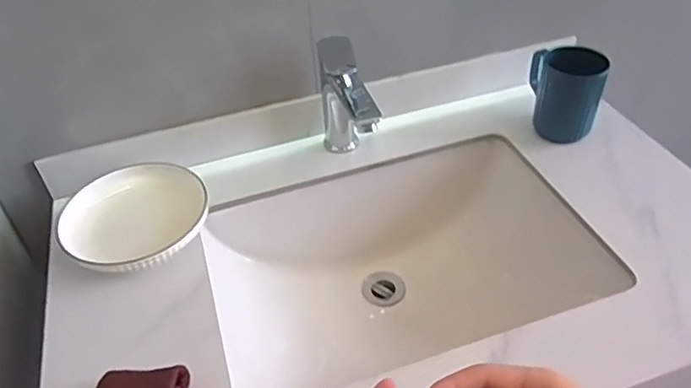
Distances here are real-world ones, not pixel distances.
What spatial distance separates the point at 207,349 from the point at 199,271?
0.352 feet

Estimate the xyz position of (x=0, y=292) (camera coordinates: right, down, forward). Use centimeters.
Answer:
(-43.3, 12.4, 71.8)

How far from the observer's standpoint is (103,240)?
672 mm

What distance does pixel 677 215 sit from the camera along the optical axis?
67.7 centimetres

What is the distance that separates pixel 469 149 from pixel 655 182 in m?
0.243

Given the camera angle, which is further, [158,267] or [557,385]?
[158,267]

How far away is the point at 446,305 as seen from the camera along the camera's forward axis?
0.779 m

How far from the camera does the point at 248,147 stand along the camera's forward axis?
826mm

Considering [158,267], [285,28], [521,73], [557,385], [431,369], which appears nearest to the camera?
[557,385]

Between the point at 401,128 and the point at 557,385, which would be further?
the point at 401,128

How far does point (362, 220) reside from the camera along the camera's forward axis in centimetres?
85.7

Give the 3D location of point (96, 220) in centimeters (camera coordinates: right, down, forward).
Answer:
(-29.9, 3.2, 68.7)

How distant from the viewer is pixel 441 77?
0.945 m

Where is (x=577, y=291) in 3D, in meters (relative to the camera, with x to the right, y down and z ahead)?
(0.273, 0.115, 0.672)

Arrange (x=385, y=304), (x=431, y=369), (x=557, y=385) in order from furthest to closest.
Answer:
(x=385, y=304) → (x=431, y=369) → (x=557, y=385)

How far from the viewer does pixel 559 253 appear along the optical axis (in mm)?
711

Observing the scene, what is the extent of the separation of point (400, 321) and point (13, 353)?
49.4 cm

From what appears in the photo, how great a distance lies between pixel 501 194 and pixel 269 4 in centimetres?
39.9

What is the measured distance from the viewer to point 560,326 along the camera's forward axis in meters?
0.589

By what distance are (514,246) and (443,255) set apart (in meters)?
0.101

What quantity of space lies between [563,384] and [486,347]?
219 mm

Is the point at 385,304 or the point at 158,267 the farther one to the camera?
the point at 385,304

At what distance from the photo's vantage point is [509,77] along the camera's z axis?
3.031ft
